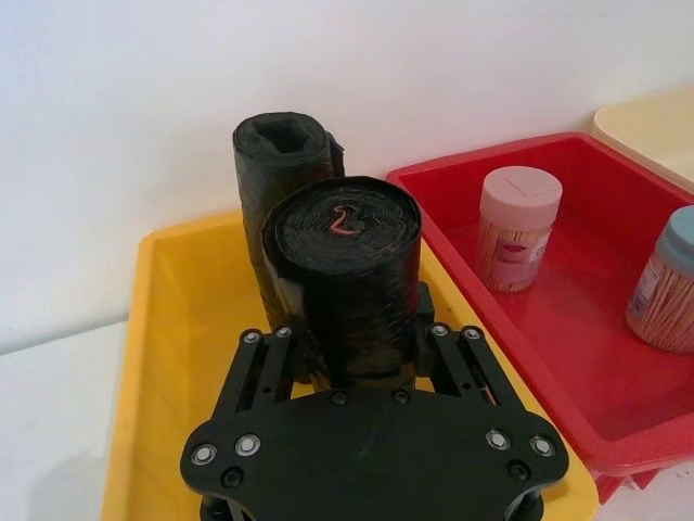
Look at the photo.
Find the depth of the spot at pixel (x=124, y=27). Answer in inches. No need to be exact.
9 inches.
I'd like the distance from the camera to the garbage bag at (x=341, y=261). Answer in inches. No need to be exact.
5 inches.
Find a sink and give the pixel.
I don't see a sink.
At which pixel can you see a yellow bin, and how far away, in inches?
(x=163, y=326), 10 inches
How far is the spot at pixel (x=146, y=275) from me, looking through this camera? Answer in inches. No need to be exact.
11 inches.
